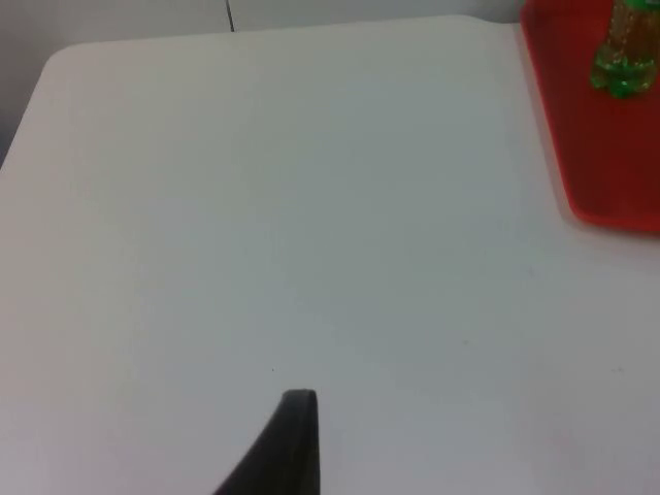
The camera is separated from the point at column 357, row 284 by 0.493 meters.
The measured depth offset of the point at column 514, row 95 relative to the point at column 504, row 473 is 0.242 meters.
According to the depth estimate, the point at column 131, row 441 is 0.420 meters from the camera.
